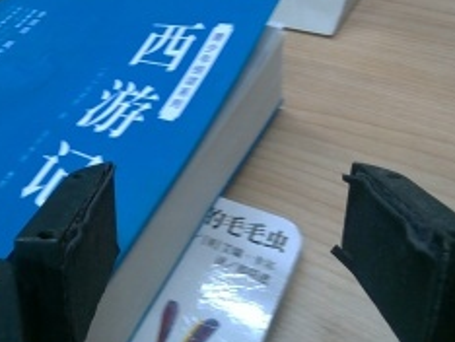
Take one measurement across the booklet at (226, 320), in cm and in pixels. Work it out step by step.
True span ≈ 3.7 cm
Edges: (161, 292), (266, 338)
Span in the image = √((266 − 161)² + (338 − 292)²) = 115 px
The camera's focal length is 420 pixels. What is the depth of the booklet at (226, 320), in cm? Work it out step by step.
Depth = focal length × true span ÷ span in the image = 420 × 3.7 ÷ 115 = 13.5 cm
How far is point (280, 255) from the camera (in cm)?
14.5
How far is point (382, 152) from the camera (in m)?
0.176
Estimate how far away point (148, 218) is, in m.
0.120
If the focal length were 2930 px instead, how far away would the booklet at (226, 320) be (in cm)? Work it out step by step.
Depth = focal length × true span ÷ span in the image = 2930 × 3.7 ÷ 115 = 94.3 cm
